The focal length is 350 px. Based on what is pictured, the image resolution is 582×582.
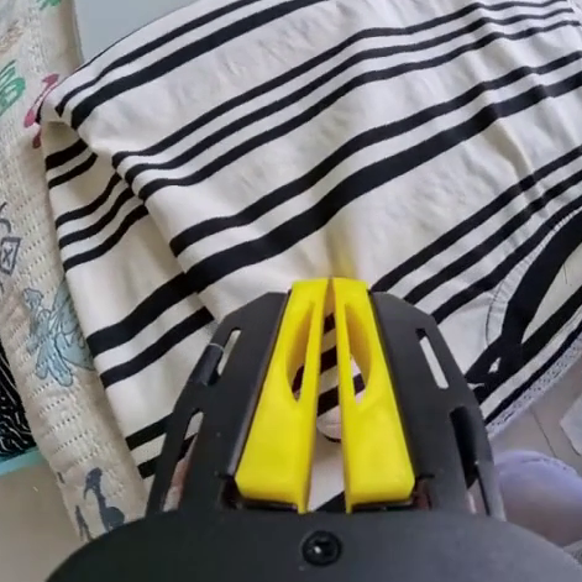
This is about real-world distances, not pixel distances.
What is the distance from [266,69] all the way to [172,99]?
0.235 feet

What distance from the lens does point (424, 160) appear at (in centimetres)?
21.3

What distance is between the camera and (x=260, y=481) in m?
0.065

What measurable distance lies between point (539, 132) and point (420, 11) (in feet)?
0.492

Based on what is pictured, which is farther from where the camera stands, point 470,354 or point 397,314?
point 470,354

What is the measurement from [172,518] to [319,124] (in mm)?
227

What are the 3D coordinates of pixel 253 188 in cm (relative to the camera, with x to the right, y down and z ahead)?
(-2.4, -6.5, 21.5)

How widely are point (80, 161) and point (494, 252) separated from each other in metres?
0.322

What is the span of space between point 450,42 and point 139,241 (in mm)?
297

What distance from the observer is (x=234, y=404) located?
0.079m

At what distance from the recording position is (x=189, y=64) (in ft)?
0.732

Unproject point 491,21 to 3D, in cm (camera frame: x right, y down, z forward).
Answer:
(17.8, -24.8, 22.4)

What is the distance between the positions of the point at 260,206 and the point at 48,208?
18.4cm

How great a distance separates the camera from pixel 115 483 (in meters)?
0.199

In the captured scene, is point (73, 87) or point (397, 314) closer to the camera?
point (397, 314)

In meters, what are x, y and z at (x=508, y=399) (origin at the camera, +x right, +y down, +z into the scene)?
(0.140, 0.073, 0.193)

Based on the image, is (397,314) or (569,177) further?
(569,177)

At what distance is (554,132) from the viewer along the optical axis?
22.0 cm

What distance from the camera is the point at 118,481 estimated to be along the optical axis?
19.9 cm

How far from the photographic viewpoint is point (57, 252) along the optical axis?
23.6 cm

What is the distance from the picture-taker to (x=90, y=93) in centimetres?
21.2
